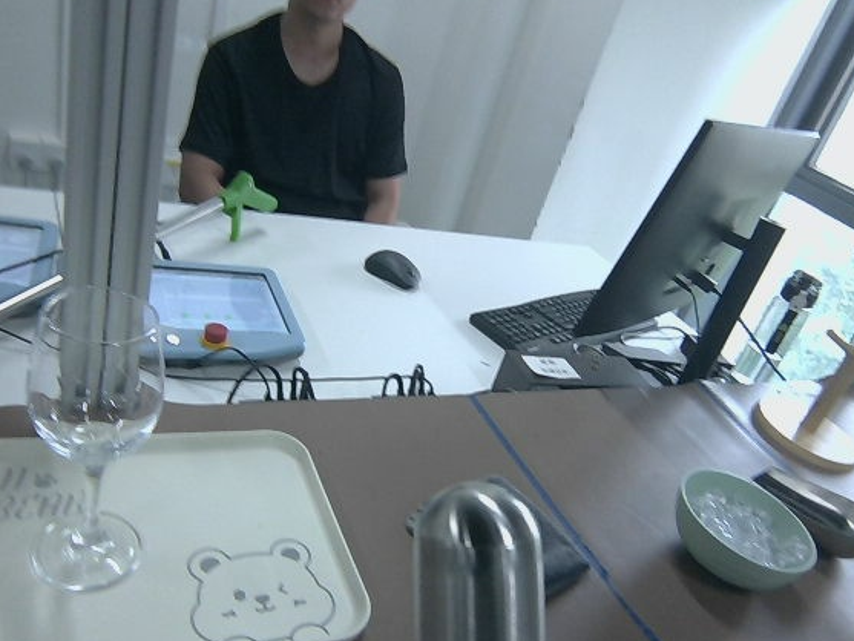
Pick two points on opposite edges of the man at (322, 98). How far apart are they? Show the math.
Physical size ≈ 45.8 cm
Opposite edges: (197, 85), (404, 108)
Apparent size = √((404 − 197)² + (108 − 85)²) = 208 px
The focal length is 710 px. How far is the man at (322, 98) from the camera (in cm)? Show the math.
Distance from the camera = focal length × physical size / apparent size = 710 × 45.8 / 208 = 156.3 cm
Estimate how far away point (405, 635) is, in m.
0.53
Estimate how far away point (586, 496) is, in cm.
74.2
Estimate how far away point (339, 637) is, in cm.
50.3
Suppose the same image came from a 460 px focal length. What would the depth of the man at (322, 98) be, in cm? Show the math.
Distance from the camera = focal length × physical size / apparent size = 460 × 45.8 / 208 = 101.3 cm
